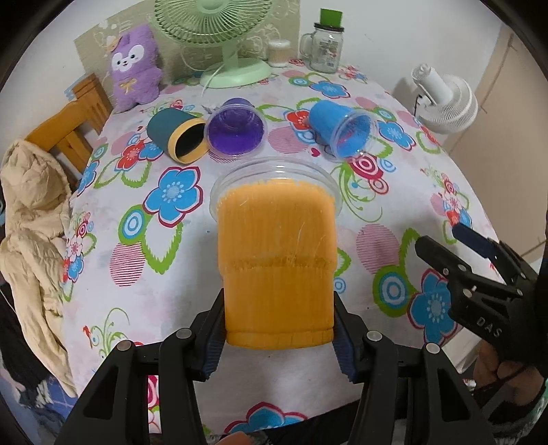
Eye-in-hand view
Quick one: depth of the spot at pixel (405, 257)? Report lengths in cm.
20.7 centimetres
How much distance separates the camera from the spot at pixel (268, 175)? Report lengths in cm.
9.3 centimetres
Am I right that the spot at pixel (298, 108) is closer to the camera than the spot at pixel (234, 205), or not? True or false?
false
Where along the depth axis is the spot at pixel (209, 155), counting from the camera? Report lengths in cm.
26.4 centimetres
Camera distance of the spot at pixel (158, 219)? Report lengths in cm.
22.5 centimetres
Where along the depth axis is the spot at pixel (172, 266), counting from the camera? Report lengths in cm.
20.3 centimetres
how far is it the spot at pixel (298, 108) to the spot at pixel (158, 219)
Report lengths in cm.
28.7 centimetres
If you measured straight from the spot at pixel (234, 205) to the spot at pixel (268, 175) with a ruler, what would you get? Report lengths in cm.
2.1 centimetres
